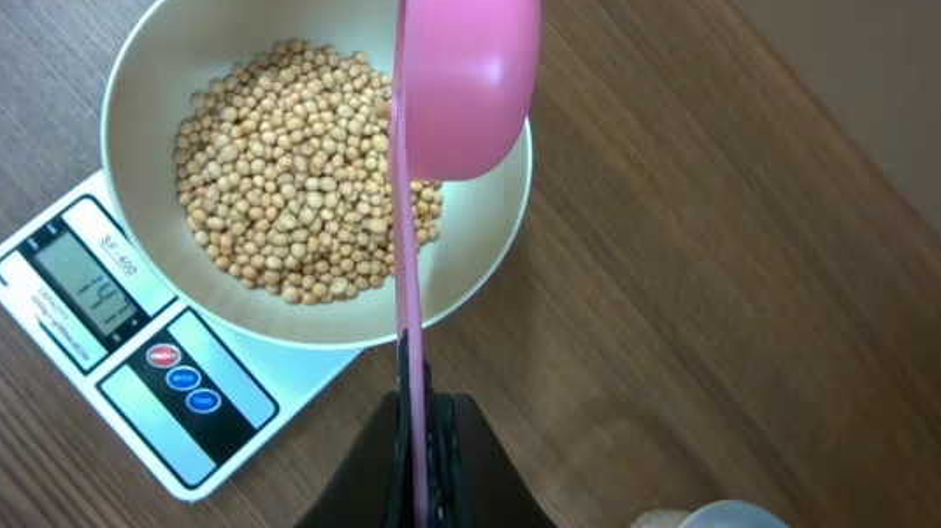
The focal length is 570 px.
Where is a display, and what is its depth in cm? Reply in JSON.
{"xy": [65, 256], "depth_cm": 26.6}
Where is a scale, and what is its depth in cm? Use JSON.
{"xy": [197, 388], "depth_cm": 26.8}
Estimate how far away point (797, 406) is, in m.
0.368
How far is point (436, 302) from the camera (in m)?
0.230
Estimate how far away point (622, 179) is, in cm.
37.1
